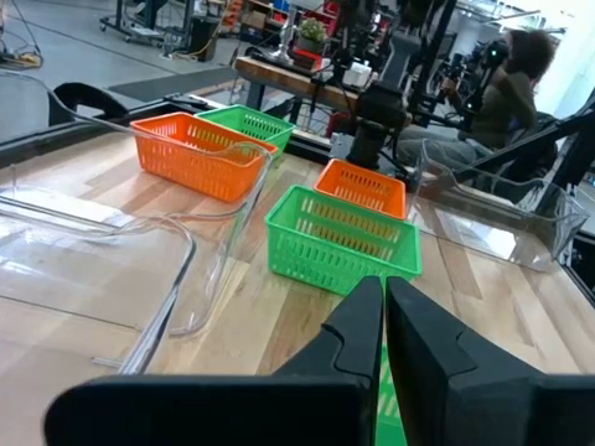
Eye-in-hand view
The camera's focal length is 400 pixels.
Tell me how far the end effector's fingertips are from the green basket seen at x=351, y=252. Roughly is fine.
0.27 m
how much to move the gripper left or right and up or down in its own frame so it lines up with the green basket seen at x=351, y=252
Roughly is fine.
0.01 m left / 0.10 m down
